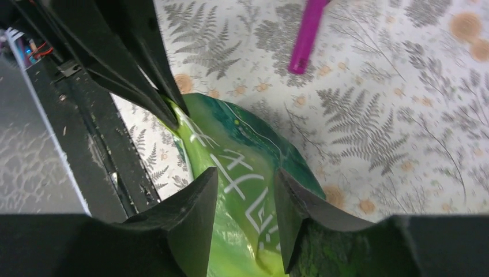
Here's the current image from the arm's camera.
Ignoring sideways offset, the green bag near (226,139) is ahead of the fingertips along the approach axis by 6.5 centimetres.
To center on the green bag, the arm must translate left.
